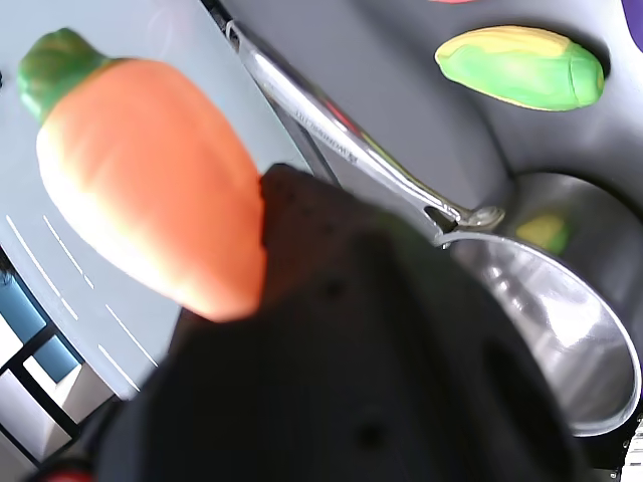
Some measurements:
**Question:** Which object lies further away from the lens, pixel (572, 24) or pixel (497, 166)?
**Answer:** Pixel (497, 166).

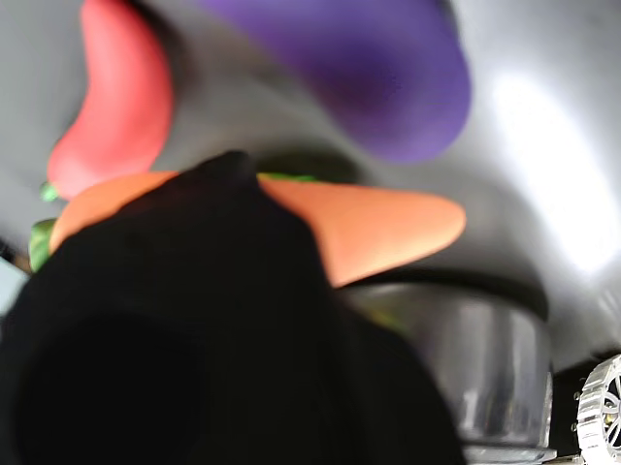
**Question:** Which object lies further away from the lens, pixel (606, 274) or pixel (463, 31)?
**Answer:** Pixel (606, 274).

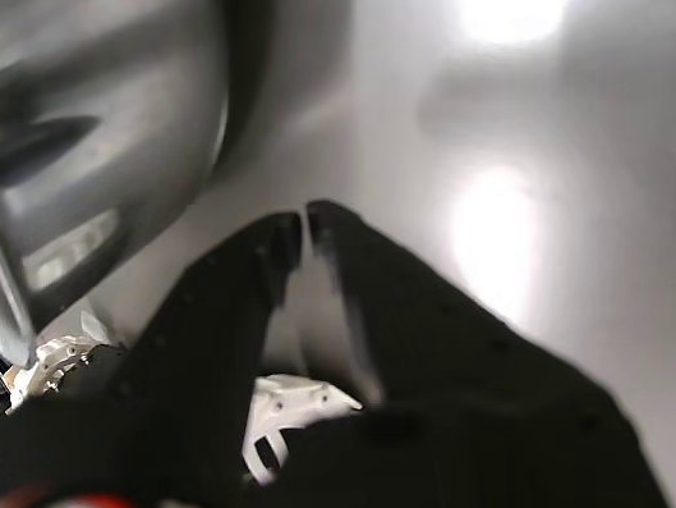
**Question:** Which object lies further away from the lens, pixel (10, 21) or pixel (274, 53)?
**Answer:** Pixel (274, 53).

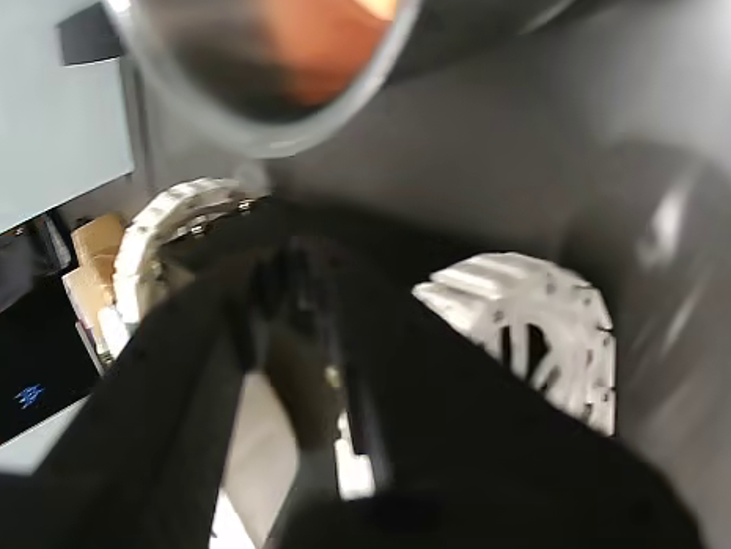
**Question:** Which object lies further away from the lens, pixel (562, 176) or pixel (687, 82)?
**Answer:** Pixel (562, 176).

